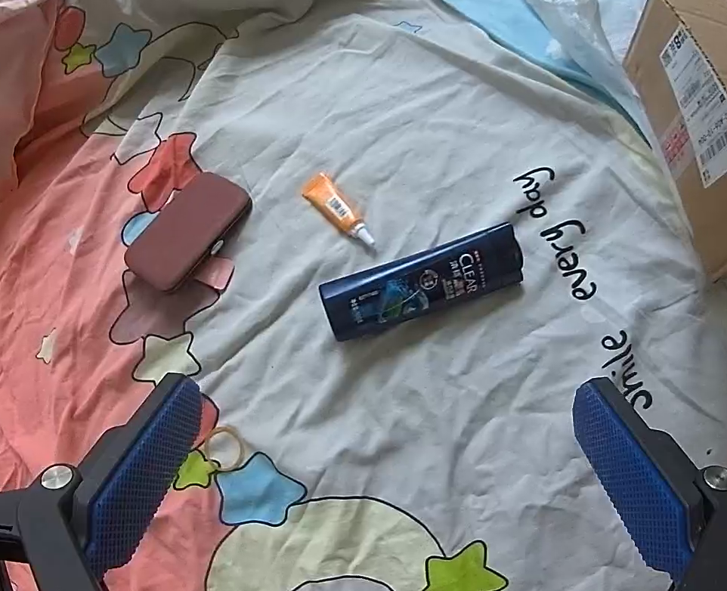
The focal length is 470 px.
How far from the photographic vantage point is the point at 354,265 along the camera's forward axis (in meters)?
0.34

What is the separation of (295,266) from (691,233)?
0.32 metres

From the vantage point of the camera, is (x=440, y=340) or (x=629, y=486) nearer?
(x=629, y=486)

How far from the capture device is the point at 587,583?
0.25 metres

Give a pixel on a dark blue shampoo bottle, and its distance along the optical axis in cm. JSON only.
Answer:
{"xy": [421, 280], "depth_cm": 29.3}

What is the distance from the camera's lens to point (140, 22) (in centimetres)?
36.4

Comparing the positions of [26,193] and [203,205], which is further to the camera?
[26,193]

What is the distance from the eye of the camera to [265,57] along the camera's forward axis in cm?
41.5

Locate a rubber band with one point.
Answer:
(224, 445)

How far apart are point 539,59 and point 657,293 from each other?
23.4 cm

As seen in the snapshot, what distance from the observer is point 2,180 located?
0.38 m

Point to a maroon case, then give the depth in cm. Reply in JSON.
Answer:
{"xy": [185, 242], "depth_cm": 33.5}

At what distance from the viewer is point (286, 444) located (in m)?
0.30

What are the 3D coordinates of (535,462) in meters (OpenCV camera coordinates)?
(0.111, 0.113, 0.280)

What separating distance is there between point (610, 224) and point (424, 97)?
193 millimetres

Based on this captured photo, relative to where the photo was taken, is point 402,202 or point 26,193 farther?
point 26,193

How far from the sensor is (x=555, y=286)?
315 mm

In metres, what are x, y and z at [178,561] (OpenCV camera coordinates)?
(-0.136, 0.198, 0.284)

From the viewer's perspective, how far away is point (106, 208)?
1.227 ft

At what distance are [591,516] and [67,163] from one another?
56.0 centimetres

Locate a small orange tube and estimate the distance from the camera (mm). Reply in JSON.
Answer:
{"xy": [335, 208], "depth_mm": 345}
